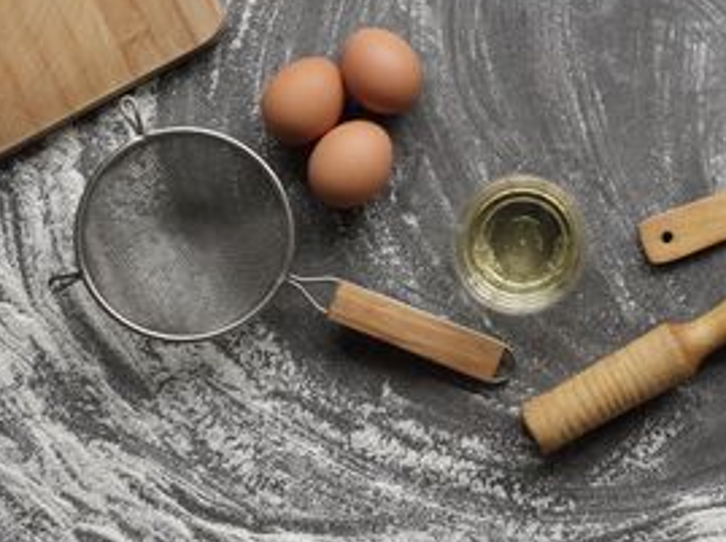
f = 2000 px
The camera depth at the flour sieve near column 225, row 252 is 4.0 ft.
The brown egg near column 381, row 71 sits 3.9 ft from the camera.
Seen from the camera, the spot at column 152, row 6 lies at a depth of 4.0 ft.
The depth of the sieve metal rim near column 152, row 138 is 4.0 ft.
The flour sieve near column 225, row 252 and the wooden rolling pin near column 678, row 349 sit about 0.9 ft from each other.
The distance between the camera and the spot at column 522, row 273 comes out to 4.1 ft.
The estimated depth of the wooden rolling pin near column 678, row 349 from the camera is 3.9 ft.
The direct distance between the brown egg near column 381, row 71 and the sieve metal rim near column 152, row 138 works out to 0.5 ft.
